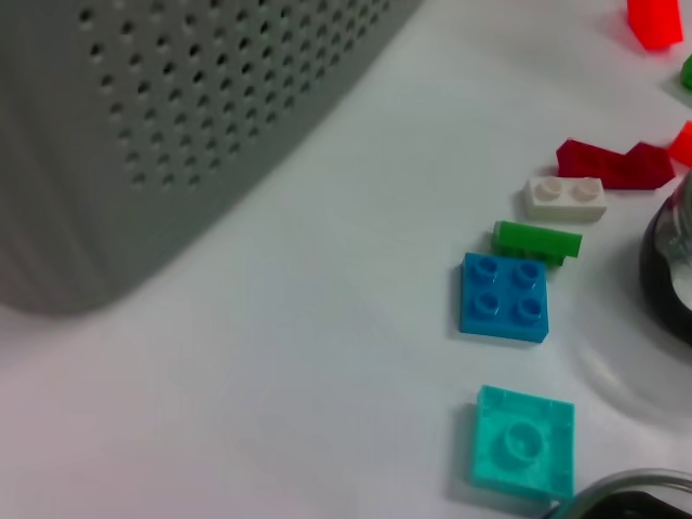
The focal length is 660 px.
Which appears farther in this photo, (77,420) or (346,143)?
(346,143)

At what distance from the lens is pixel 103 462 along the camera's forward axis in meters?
0.223

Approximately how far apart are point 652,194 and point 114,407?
24.3 cm

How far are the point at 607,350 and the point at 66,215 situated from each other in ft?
0.651

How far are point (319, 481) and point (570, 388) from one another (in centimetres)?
9.9

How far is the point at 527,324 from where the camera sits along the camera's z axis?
24.8cm

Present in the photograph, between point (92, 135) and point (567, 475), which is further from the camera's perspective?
point (567, 475)

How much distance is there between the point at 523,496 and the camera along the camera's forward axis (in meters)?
0.222

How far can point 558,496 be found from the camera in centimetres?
21.6

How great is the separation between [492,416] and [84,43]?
6.68 inches

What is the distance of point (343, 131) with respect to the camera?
30.7 cm

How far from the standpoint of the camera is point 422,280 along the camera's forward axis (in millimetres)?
267

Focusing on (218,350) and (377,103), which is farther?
(377,103)

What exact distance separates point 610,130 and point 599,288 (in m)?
0.091

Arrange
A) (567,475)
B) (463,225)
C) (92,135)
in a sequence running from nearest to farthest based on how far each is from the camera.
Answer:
(92,135)
(567,475)
(463,225)

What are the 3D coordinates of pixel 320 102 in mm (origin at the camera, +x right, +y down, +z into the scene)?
(-8, -70, 285)

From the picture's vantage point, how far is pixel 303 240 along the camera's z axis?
274mm

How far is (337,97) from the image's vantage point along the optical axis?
30.1cm

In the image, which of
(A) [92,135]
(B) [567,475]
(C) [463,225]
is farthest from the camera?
(C) [463,225]

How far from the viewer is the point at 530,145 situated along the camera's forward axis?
0.309m

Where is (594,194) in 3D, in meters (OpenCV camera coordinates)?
(0.107, -0.030, 0.279)

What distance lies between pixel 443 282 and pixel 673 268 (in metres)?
0.083

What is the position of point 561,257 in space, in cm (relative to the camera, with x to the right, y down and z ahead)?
(8.9, -0.2, 26.5)
